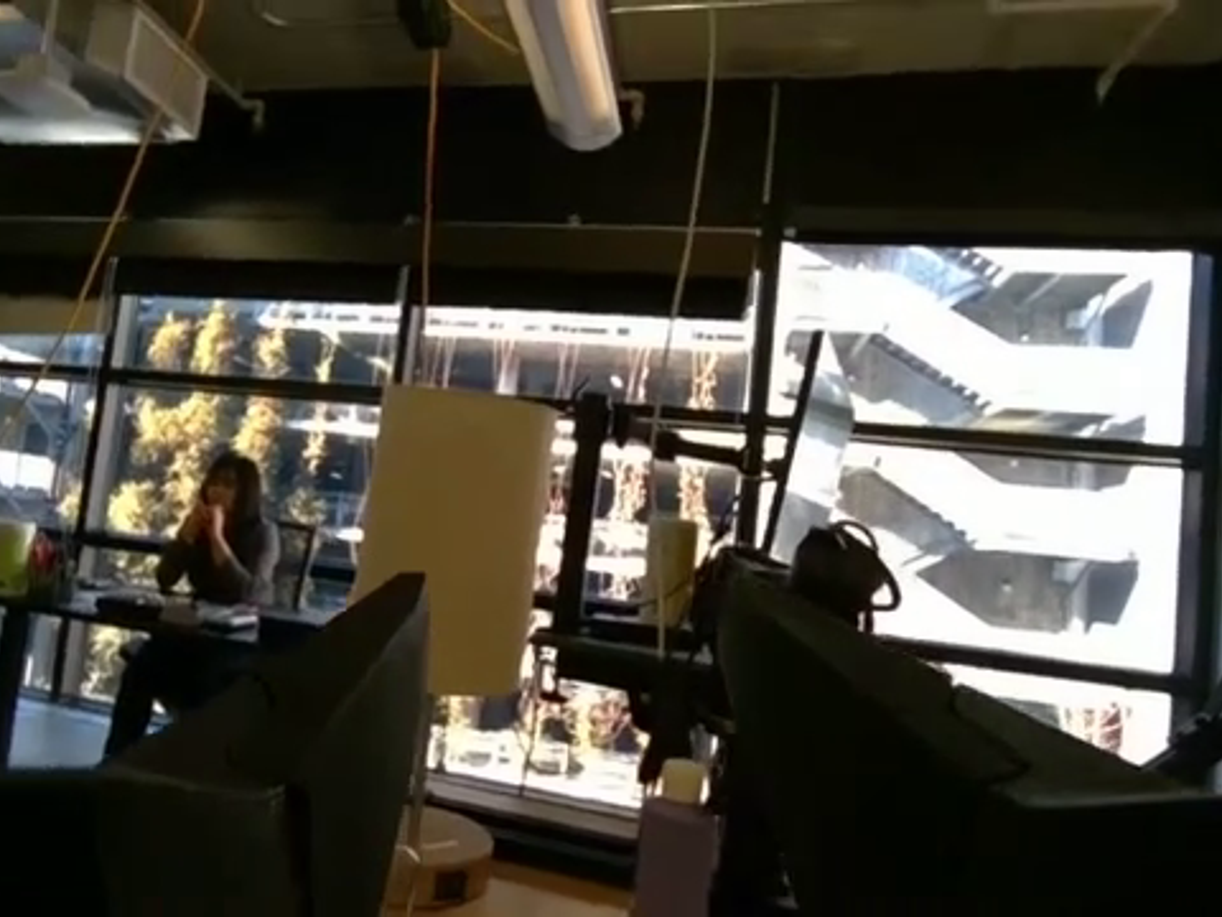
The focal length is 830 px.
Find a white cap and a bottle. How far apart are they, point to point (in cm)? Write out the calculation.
White cap: at (683, 775), depth: about 54.2 cm
Bottle: at (678, 829), depth: about 52.5 cm
Gap across the image: about 2.9 cm
Depth gap = 54.2 - 52.5 = 1.7 cm
Distance = sqrt(gap across the image^2 + depth gap^2) = sqrt(2.9^2 + 1.7^2) = 3.4 cm
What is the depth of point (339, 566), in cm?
361.7
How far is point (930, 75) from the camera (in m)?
3.168
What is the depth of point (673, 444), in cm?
143.1
